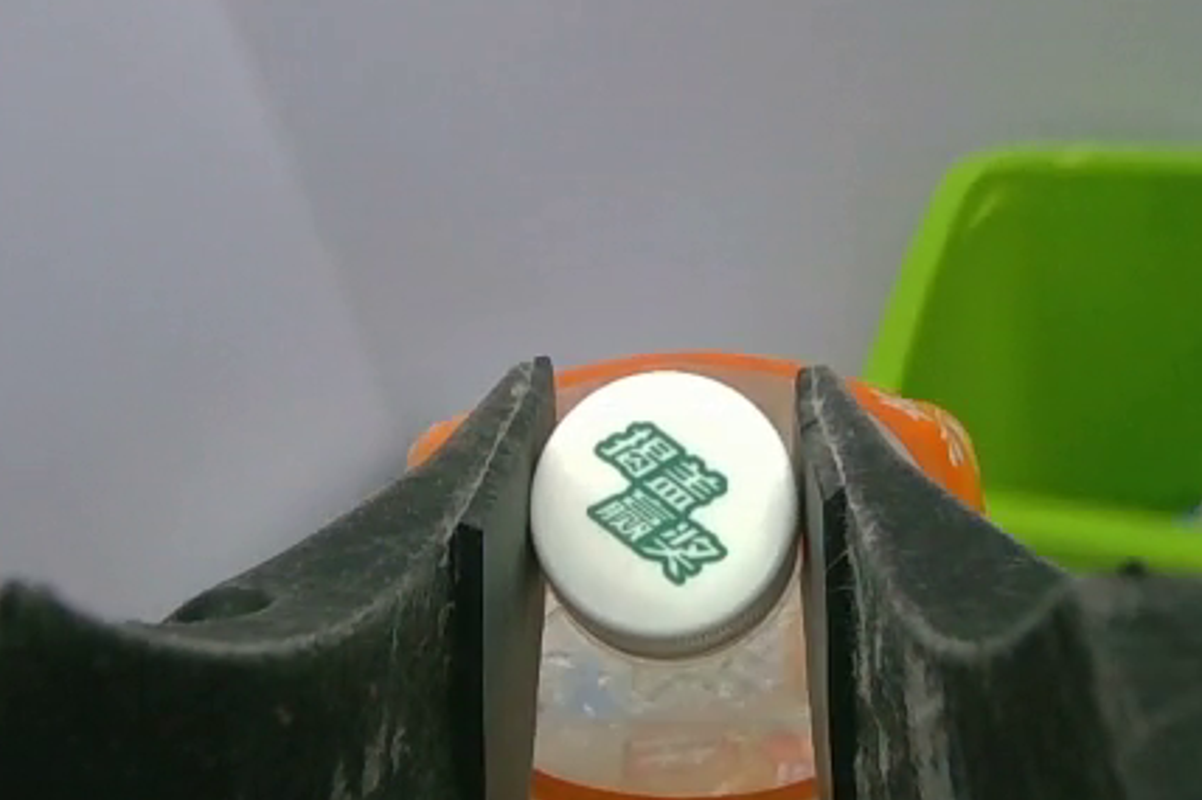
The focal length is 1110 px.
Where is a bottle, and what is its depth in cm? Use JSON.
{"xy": [661, 509], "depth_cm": 11.6}
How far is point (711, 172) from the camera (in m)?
0.765
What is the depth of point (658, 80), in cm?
74.2
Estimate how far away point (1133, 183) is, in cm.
59.8
